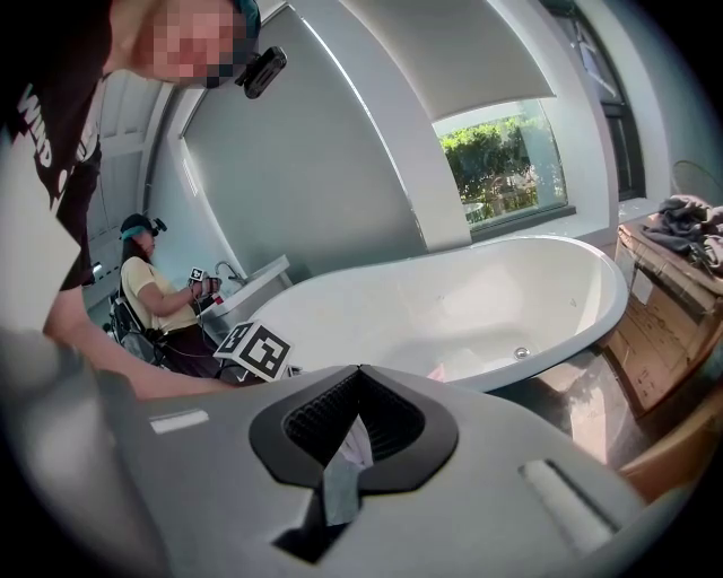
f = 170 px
The range from the camera to the spot at (x=456, y=191) is 586 millimeters.
Along the camera's viewing axis, the spot at (x=228, y=323) is 675 millimeters out.
The photo places the spot at (x=514, y=308) at a depth of 606 millimeters.
The spot at (x=315, y=138) lies at roughly 741 millimeters from the camera.
